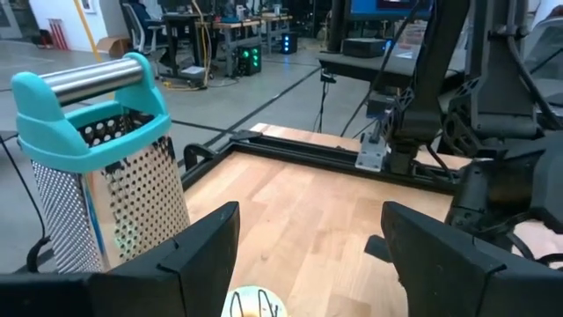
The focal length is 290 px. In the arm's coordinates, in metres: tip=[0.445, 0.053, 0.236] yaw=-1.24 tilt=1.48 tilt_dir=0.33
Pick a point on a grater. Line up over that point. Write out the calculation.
Grater: pixel (97, 167)
Going straight down, the gripper lands: below the picture
Gap right in the picture: about -0.157 m
Gap up in the picture: about 0.108 m
Picture right, in the arm's axes = (cos(yaw), sin(yaw)) = (cos(-1.24), sin(-1.24)) = (0.325, -0.946)
Picture up, in the arm's axes = (-sin(yaw), cos(yaw)) = (0.946, 0.325)
Move = gap right * picture right + gap up * picture up = -0.157 * (0.325, -0.946) + 0.108 * (0.946, 0.325) = (0.051, 0.184) m
Target = tip + move = (0.445, 0.053) + (0.051, 0.184) = (0.496, 0.237) m
Length of the move = sqrt(0.051^2 + 0.184^2) = 0.191 m
Lined up before moving (within 0.02 m)? 0.191 >= 0.02, so no
